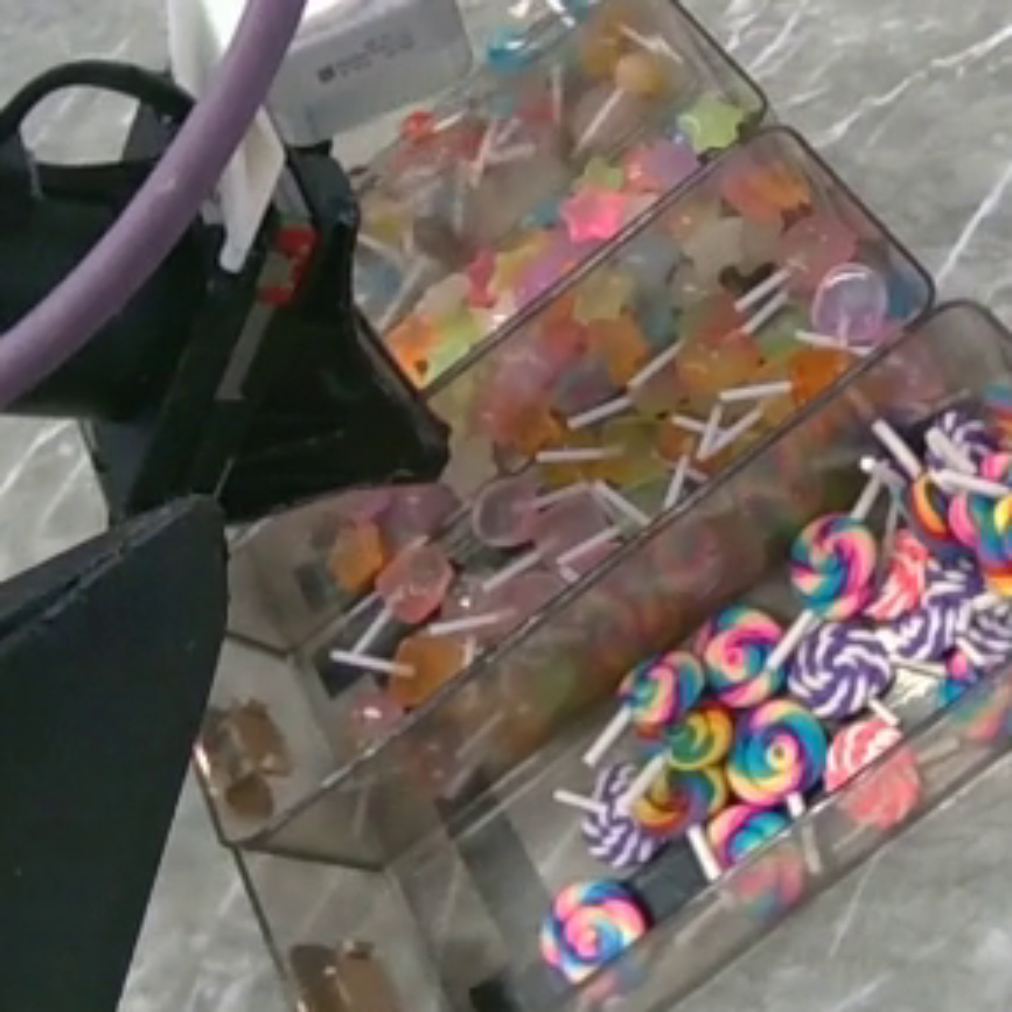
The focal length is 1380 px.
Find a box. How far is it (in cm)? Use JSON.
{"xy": [432, 912], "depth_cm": 38.0}
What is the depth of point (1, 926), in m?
0.101
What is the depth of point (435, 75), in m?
0.277
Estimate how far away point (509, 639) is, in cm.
36.4
